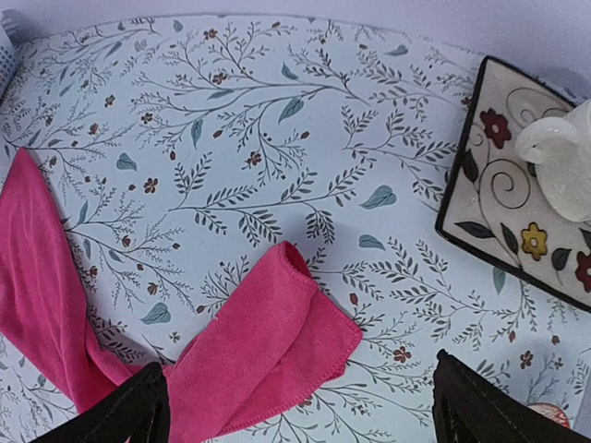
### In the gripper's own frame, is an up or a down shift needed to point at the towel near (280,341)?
down

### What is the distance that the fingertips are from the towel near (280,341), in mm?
134 millimeters

